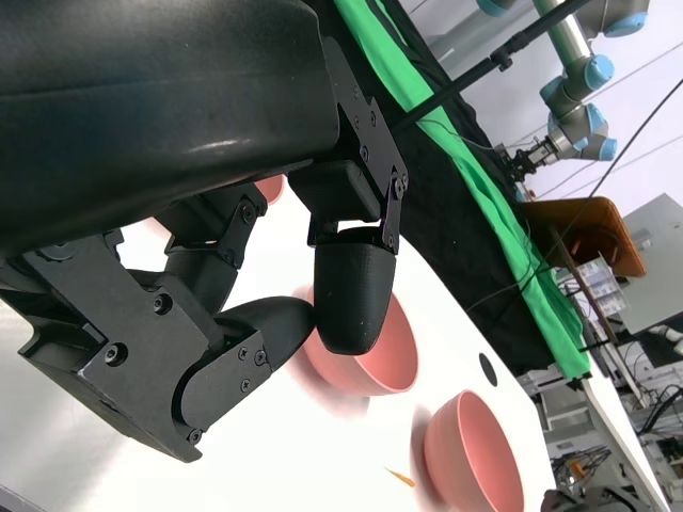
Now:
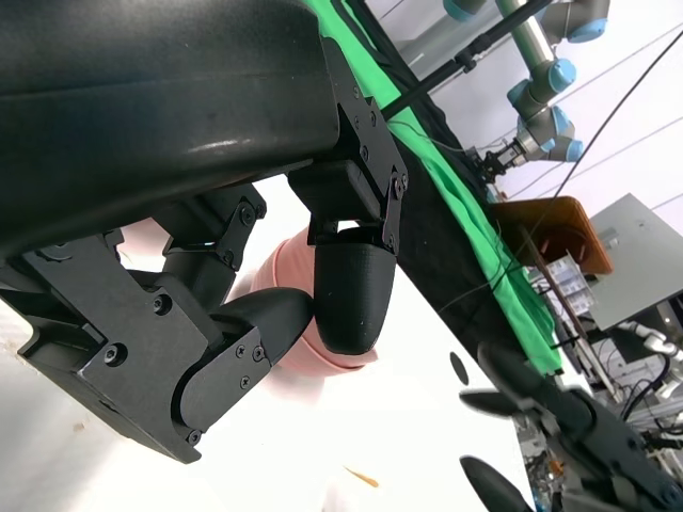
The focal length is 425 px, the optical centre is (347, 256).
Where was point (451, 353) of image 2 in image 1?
[481, 354]
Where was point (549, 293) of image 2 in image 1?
[577, 295]
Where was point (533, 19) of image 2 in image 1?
[570, 16]
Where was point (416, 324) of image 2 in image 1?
[447, 325]
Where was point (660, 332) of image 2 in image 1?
out of view
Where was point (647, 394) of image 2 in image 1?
[676, 400]
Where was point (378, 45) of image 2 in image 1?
[409, 41]
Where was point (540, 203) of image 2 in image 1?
[572, 203]
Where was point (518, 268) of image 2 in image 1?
[547, 269]
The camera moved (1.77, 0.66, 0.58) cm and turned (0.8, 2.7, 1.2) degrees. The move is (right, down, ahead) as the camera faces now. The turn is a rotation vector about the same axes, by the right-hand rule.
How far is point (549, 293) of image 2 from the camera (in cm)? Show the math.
Same point in image 1: (577, 295)
Lens distortion: small
With the camera's turn undone = (577, 295) rotated by (-0.8, -2.7, -1.2) degrees = (553, 295)
Parallax in x = 553 − 549 = 4 px, too small to triangulate
Depth ≈ 121.1 cm
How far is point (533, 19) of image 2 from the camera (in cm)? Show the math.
Same point in image 1: (570, 16)
Lens distortion: small
With the camera's turn undone = (570, 16) rotated by (-0.8, -2.7, -1.2) degrees = (539, 25)
Parallax in x = 539 − 533 = 6 px, too small to triangulate
Depth ≈ 105.6 cm
